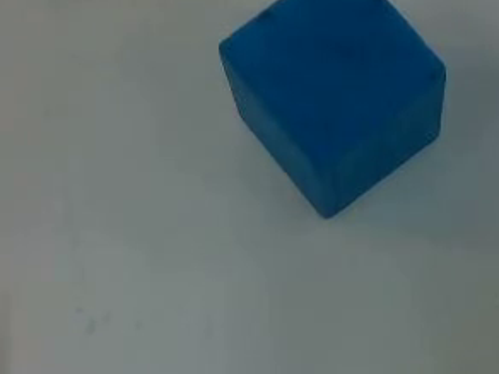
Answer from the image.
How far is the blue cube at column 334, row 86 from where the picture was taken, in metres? 0.31 m
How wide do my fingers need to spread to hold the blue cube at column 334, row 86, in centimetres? 6 cm
